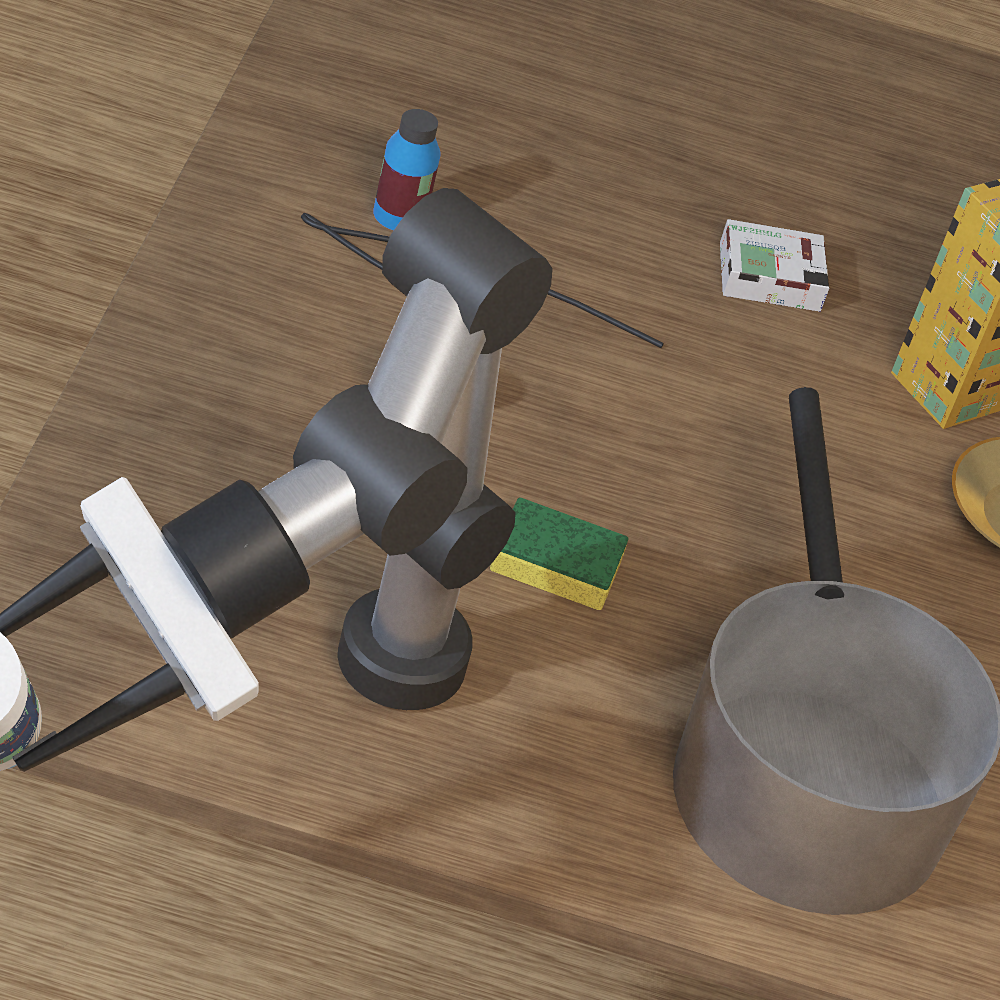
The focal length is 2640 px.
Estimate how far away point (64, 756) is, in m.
1.73
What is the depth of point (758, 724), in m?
1.86
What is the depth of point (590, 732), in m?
1.83
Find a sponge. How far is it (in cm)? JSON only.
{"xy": [561, 554], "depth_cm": 190.7}
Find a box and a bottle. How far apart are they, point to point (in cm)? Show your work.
Box: at (773, 265), depth: about 219.7 cm
Bottle: at (407, 167), depth: about 213.2 cm
Offset in the image plane: about 31.1 cm
Depth offset = 219.7 - 213.2 = 6.5 cm
Distance = sqrt(offset in the image plane^2 + depth offset^2) = sqrt(31.1^2 + 6.5^2) = 31.8 cm
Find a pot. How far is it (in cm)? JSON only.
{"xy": [832, 728], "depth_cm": 187.2}
